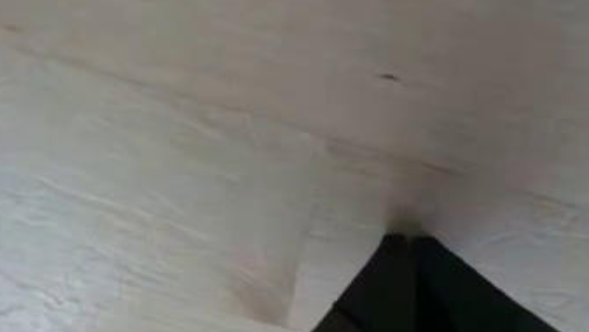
Query: How far is the surface at (67, 67) from me, looking through this camera? Roughly is fine.
Result: roughly 9 centimeters
Query: Determine whether the surface at (310, 25) is located at a distance greater than 10 centimeters from the camera. (yes/no)
Result: no
Query: How far is the surface at (86, 156) to the surface at (554, 163)? Roughly is fine.
Result: roughly 7 centimeters
Query: distance from camera to the surface at (350, 42)? Roughly is fine.
Result: roughly 8 centimeters
Query: Depth of the surface at (360, 133) from the viewer? Roughly is fine.
Result: roughly 9 centimeters
